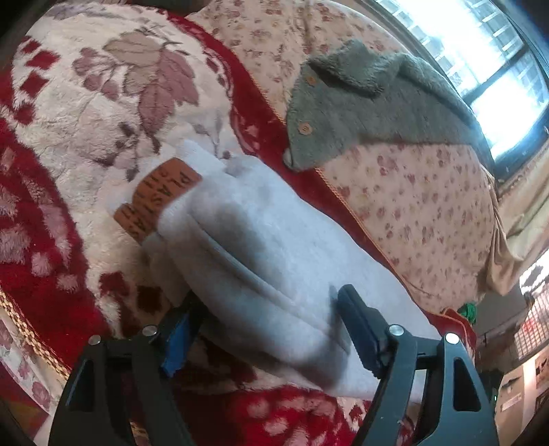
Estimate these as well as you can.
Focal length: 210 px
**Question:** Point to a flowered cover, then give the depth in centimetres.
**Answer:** <412, 192>, 48.2 centimeters

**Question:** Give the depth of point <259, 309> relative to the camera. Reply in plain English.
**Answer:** Depth: 9.0 centimeters.

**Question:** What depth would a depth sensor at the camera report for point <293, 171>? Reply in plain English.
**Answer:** It's roughly 41.6 centimeters from the lens.

